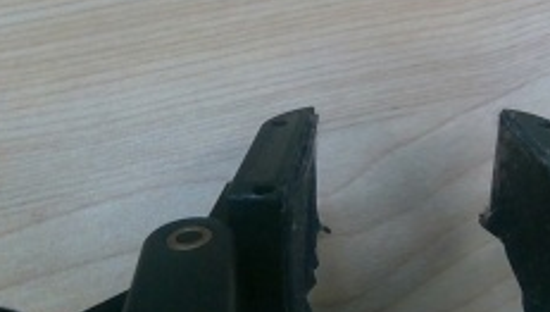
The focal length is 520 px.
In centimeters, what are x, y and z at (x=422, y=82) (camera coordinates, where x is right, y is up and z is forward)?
(3.8, 1.9, 12.9)

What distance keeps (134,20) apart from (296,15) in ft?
0.146

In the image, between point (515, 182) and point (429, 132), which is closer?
point (515, 182)

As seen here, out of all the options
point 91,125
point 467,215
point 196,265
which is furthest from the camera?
point 91,125

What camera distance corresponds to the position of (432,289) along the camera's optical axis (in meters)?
0.110

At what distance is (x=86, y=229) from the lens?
4.99 inches

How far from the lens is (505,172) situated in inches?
3.59

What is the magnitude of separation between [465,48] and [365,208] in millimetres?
52

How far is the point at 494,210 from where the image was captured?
0.378 ft

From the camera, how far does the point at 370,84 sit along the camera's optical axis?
0.131 meters

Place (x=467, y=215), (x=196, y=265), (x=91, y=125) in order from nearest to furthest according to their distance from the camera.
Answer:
(x=196, y=265) < (x=467, y=215) < (x=91, y=125)

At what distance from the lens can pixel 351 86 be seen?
132 mm

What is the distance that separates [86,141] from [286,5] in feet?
0.205

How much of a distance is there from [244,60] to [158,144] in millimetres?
31

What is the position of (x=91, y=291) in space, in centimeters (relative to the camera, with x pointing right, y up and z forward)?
(-3.9, -2.9, 12.1)

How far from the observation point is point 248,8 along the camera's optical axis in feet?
0.476

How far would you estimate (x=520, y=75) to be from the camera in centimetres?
12.6

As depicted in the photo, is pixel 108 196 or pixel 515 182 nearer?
pixel 515 182

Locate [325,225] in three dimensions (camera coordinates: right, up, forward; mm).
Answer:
(12, -16, 119)

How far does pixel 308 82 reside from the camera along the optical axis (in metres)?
0.134

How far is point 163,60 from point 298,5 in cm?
3.9

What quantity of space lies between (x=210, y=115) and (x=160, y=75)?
0.061ft
